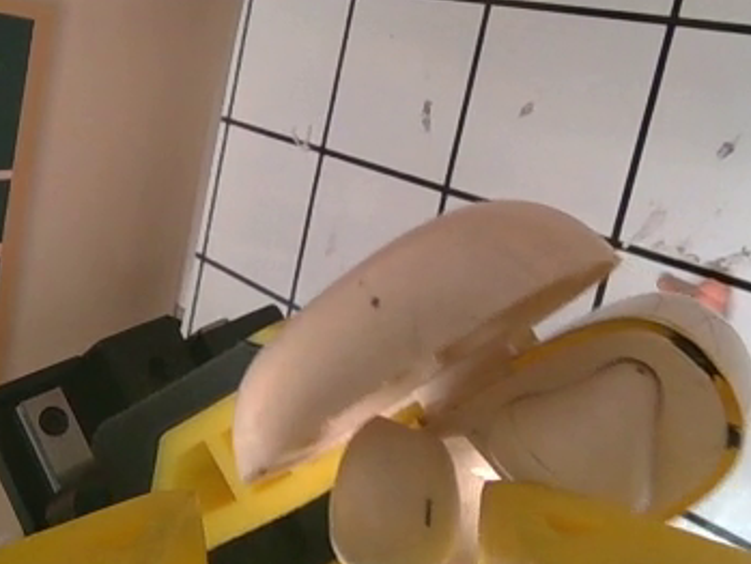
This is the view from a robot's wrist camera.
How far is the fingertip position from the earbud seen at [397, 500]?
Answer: 0.3 inches
